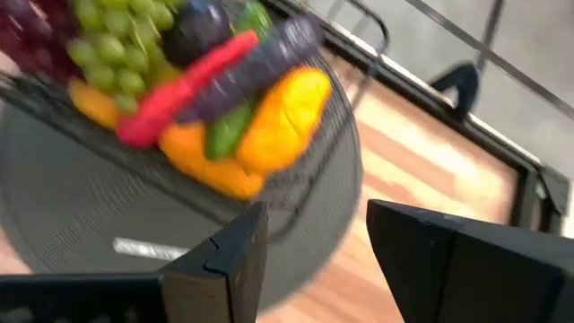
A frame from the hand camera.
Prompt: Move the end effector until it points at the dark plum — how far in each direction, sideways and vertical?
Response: Correction is 9.0 cm left and 7.6 cm up.

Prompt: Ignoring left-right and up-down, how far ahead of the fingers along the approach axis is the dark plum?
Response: The dark plum is 15.7 cm ahead.

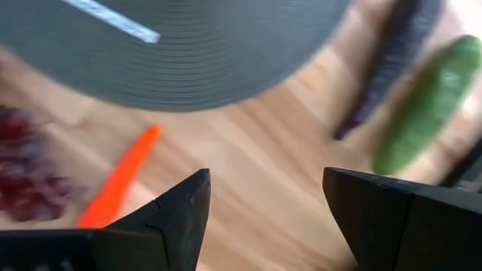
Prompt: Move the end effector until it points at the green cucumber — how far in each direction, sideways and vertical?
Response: Correction is 16.6 cm right and 0.0 cm up.

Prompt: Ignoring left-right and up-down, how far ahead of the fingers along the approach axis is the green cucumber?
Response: The green cucumber is 13.9 cm ahead.

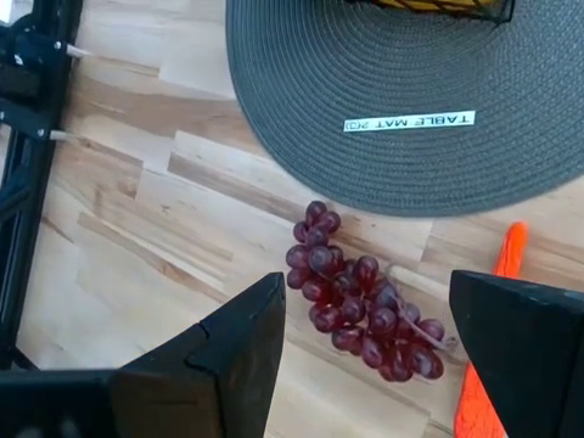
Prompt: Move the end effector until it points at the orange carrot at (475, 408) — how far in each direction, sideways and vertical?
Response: Correction is 8.0 cm right and 14.7 cm down.

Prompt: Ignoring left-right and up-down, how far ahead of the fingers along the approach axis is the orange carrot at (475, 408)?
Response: The orange carrot at (475, 408) is 9.9 cm ahead.

